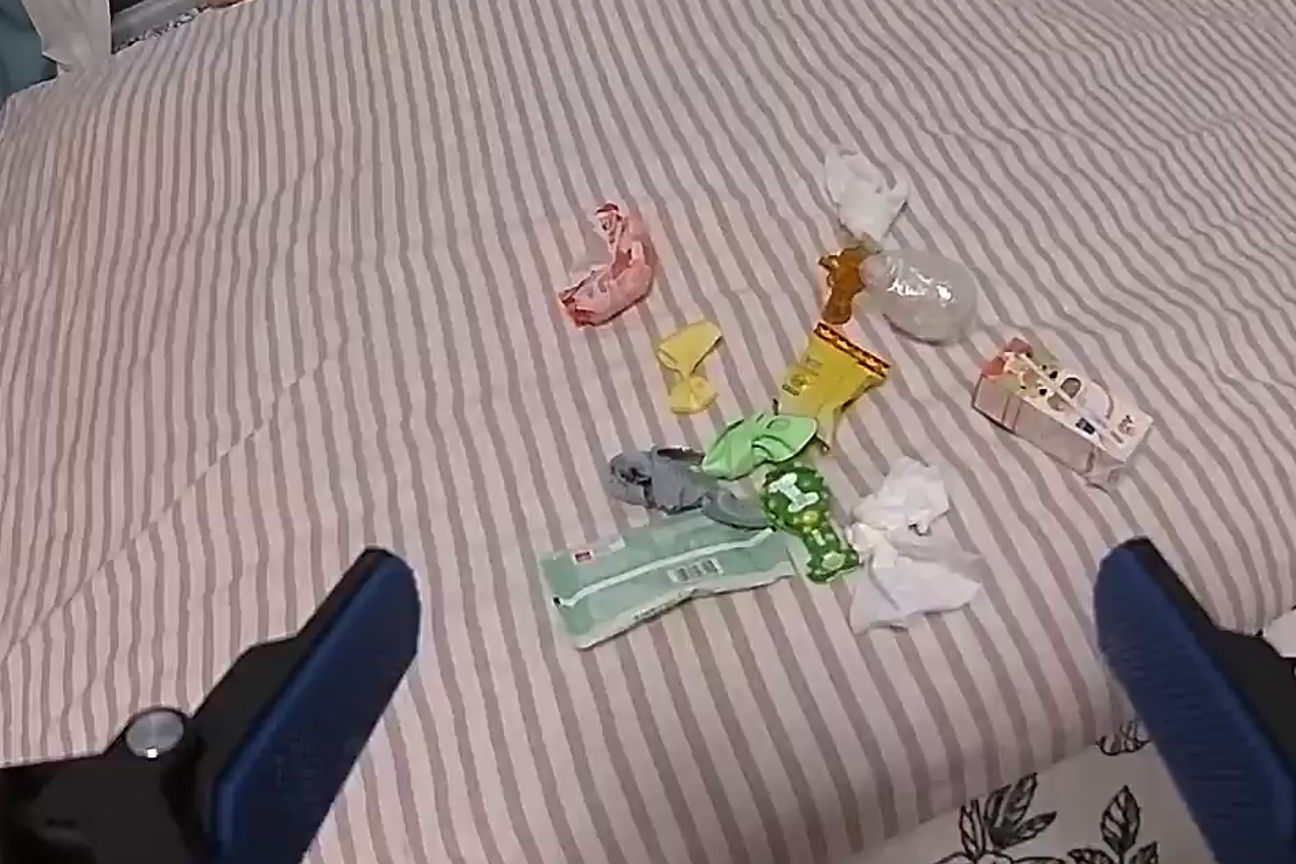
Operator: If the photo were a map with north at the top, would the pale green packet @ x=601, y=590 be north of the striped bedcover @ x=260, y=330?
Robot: no
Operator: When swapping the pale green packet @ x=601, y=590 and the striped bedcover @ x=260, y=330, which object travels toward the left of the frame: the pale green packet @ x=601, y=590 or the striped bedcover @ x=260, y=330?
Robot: the pale green packet
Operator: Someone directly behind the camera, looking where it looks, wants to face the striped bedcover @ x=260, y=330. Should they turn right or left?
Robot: left
